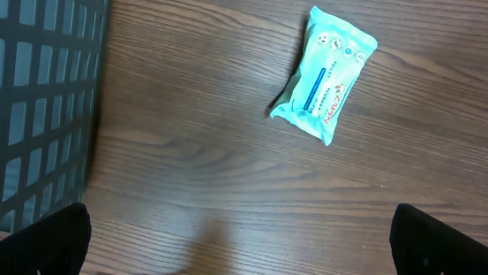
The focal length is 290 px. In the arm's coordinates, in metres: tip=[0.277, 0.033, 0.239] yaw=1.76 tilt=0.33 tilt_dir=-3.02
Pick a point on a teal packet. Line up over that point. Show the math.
Teal packet: at (339, 47)
Going straight down, the gripper lands at: (231, 120)
Error right in the image ≈ 0.114 m
Error up in the image ≈ 0.083 m
Image right, in the arm's axes = (cos(yaw), sin(yaw)) = (cos(1.76), sin(1.76)) = (-0.188, 0.982)
Image up, in the arm's axes = (-sin(yaw), cos(yaw)) = (-0.982, -0.188)
Move = error right × image right + error up × image up = 0.114 × (-0.188, 0.982) + 0.083 × (-0.982, -0.188) = (-0.103, 0.096) m
Goal = tip + move = (0.277, 0.033) + (-0.103, 0.096) = (0.174, 0.129) m
Length of the move = √((-0.103)² + 0.096²) = 0.141 m
Lined up already (within 0.02 m)? 0.141 ≥ 0.02, so no
